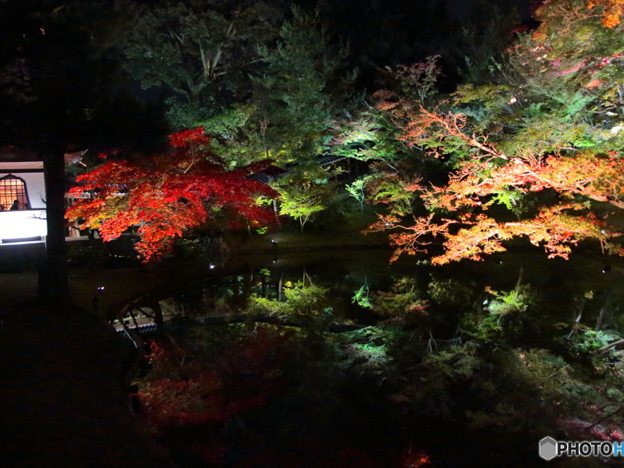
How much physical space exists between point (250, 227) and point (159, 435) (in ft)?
45.0

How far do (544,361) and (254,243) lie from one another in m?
12.3

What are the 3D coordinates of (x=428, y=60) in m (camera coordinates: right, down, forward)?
(4.37, -6.52, 17.22)

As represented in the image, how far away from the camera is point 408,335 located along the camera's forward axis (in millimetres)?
8476

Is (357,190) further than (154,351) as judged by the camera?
Yes

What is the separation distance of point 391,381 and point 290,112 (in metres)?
13.8

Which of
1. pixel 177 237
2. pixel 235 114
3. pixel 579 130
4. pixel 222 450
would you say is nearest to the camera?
pixel 222 450

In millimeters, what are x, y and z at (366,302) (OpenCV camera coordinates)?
(1297, 1615, 10855)

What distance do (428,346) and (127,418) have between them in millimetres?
5047

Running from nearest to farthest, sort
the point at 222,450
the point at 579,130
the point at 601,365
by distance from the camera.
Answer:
1. the point at 222,450
2. the point at 601,365
3. the point at 579,130

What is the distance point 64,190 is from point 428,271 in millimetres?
10054

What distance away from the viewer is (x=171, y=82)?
66.7ft

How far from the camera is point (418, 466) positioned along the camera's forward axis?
455cm

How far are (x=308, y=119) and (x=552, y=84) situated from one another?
9461 millimetres

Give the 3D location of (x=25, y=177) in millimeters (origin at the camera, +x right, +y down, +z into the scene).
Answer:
(-9258, -1827, 14720)

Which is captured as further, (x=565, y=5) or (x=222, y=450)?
(x=565, y=5)

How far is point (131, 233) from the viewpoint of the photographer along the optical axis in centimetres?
1453

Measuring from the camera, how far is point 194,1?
748 inches

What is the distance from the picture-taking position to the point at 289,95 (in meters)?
18.3

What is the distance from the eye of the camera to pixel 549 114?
398 inches

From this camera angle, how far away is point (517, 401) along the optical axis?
5.72m

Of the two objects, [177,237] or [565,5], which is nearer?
[565,5]

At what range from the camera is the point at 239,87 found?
21.0m
